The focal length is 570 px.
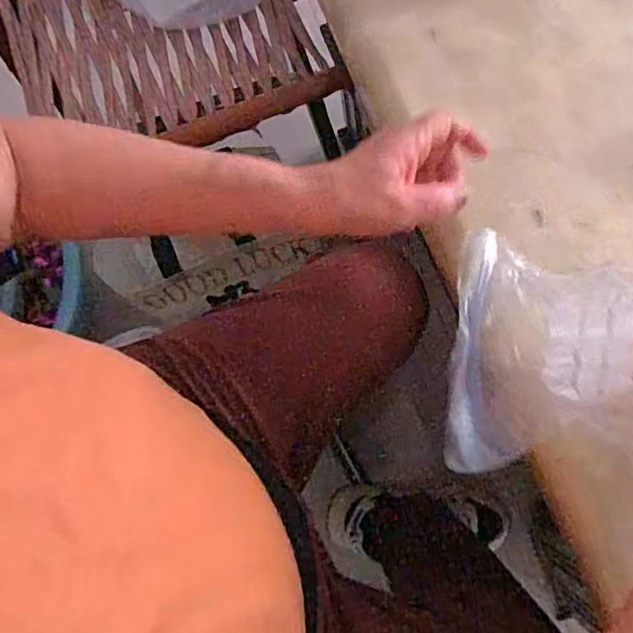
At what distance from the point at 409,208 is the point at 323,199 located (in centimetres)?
5.4

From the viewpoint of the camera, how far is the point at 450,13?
47.7 centimetres

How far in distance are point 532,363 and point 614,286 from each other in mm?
73

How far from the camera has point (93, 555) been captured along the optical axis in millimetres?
275

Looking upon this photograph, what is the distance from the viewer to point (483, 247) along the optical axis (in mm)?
415

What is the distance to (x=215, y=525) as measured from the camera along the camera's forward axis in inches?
13.51

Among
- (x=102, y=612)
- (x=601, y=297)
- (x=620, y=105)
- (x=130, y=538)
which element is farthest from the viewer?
(x=620, y=105)

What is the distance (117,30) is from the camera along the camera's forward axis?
25.51 inches

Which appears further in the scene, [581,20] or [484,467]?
[581,20]

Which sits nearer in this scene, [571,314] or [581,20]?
[571,314]

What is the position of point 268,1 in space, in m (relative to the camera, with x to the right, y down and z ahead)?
(-0.055, -0.374, 0.630)

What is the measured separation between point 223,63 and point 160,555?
0.538 metres

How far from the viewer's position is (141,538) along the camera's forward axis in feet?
0.983

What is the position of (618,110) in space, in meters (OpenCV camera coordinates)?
(0.253, -0.172, 0.434)

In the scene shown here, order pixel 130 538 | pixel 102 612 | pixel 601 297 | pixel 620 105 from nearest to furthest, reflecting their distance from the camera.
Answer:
pixel 102 612 < pixel 130 538 < pixel 601 297 < pixel 620 105

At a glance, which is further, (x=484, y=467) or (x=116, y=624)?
(x=484, y=467)

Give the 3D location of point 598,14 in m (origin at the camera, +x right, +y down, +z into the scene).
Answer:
(0.254, -0.271, 0.456)

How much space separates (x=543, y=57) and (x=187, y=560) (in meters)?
0.460

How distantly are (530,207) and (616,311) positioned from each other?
0.112 m

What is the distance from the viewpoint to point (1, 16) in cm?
64.4

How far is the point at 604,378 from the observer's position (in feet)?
1.173

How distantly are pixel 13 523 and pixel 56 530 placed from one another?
0.020 m

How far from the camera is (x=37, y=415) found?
28.3 cm
